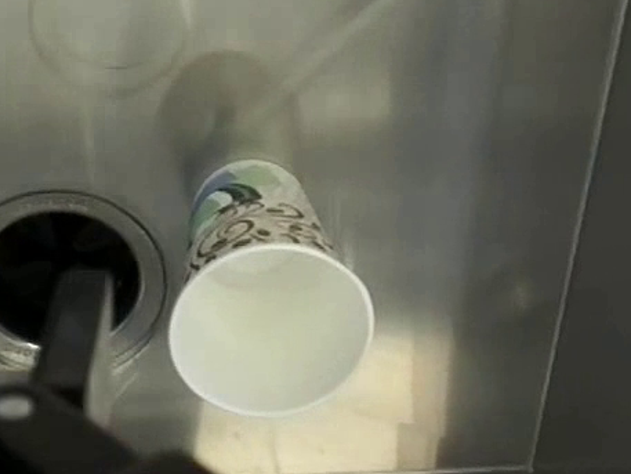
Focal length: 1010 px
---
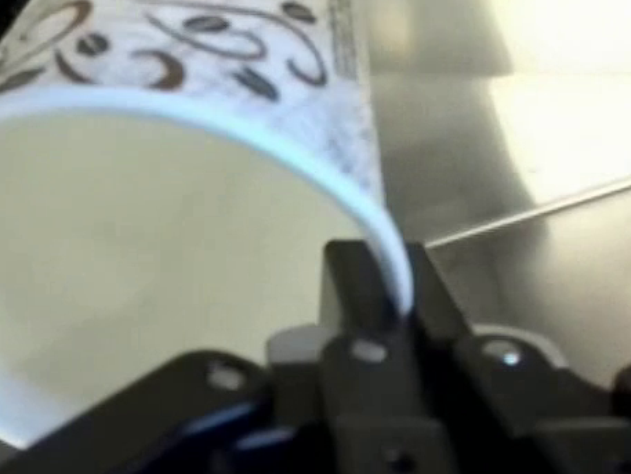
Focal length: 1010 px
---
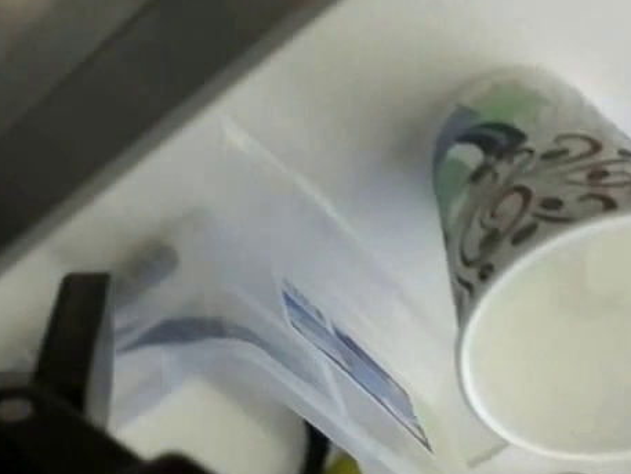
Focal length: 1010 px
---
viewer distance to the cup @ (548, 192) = 27.7 cm.
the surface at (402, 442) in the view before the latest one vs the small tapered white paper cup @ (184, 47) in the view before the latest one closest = The surface at (402, 442) in the view before the latest one.
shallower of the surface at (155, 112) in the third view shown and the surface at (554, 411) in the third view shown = The surface at (554, 411) in the third view shown.
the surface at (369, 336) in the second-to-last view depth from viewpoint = 13.5 cm.
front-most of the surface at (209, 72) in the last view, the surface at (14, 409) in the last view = The surface at (14, 409) in the last view.
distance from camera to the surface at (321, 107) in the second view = 14.6 cm.
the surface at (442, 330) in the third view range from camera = 42.3 cm.
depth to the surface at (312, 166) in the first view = 52.5 cm.
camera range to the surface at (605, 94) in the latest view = 37.6 cm.
